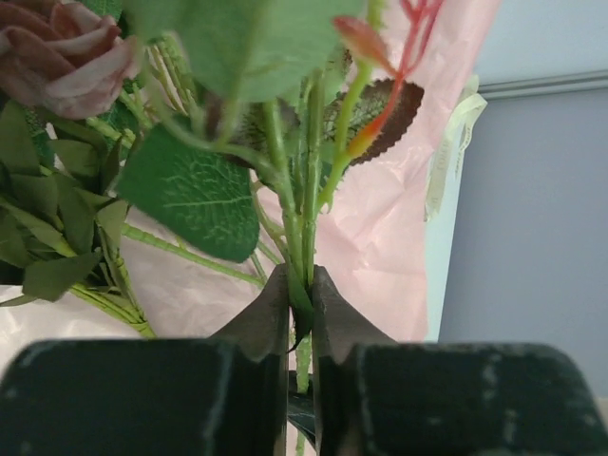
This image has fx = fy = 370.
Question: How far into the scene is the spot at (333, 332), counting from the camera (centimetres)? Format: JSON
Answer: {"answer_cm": 8.2}

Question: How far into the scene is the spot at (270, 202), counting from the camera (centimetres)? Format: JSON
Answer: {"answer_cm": 29.8}

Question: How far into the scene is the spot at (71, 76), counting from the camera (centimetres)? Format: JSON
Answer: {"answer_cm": 11.3}

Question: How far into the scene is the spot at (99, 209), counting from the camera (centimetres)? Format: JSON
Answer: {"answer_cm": 14.6}

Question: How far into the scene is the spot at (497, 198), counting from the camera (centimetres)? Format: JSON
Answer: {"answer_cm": 81.0}

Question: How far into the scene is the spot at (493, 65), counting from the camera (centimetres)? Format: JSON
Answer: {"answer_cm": 74.1}

